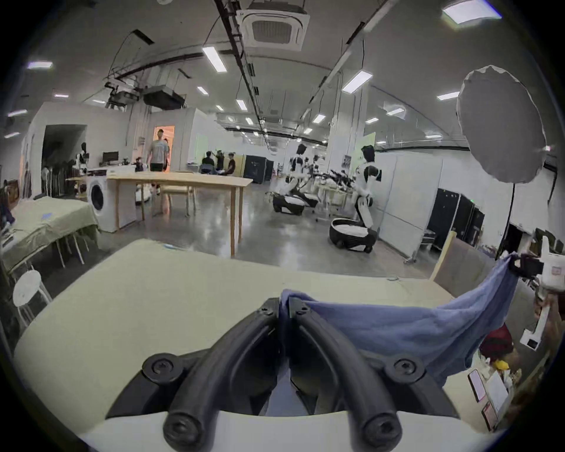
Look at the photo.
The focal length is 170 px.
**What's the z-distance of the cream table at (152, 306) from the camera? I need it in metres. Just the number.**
0.41

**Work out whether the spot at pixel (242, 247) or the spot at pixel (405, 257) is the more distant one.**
spot at pixel (405, 257)

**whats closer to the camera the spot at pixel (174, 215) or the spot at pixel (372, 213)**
spot at pixel (174, 215)

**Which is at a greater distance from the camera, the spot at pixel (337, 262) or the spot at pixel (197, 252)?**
spot at pixel (337, 262)

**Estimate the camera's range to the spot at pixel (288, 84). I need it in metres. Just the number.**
5.54

